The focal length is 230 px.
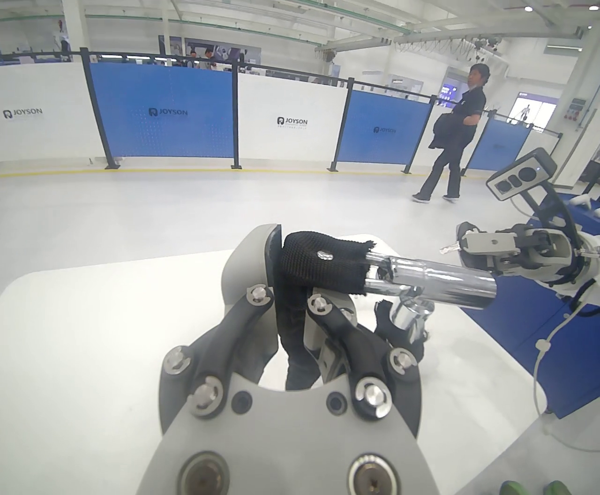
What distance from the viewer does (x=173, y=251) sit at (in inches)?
62.21

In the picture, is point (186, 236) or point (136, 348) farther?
point (186, 236)

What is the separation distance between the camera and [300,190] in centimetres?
280.8

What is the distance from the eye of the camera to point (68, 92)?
2118 millimetres

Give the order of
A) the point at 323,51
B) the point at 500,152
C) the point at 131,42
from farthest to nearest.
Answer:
1. the point at 500,152
2. the point at 323,51
3. the point at 131,42

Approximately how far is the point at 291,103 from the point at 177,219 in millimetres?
2130

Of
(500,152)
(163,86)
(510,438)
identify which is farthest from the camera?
(500,152)

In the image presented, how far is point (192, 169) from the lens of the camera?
2.925m

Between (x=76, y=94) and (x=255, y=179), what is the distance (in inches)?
82.36

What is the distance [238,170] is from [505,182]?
317.3 cm

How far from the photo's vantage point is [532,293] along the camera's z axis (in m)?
0.921

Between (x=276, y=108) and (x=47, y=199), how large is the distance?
2.657 m

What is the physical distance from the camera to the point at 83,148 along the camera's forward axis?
8.162 ft

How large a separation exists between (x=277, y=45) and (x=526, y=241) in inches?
185.94

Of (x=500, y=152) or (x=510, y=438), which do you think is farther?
(x=500, y=152)

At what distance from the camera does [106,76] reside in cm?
216.3

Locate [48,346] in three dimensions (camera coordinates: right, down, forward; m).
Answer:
(-0.421, 0.171, 0.354)

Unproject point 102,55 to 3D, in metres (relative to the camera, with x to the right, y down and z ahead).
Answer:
(-1.934, -1.971, 2.067)

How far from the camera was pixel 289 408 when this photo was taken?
5.8 centimetres

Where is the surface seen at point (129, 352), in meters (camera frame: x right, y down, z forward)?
(-0.277, 0.180, 0.371)

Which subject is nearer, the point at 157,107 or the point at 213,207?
the point at 213,207

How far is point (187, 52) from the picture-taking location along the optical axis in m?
3.117

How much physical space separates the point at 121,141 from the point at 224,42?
7.480 feet
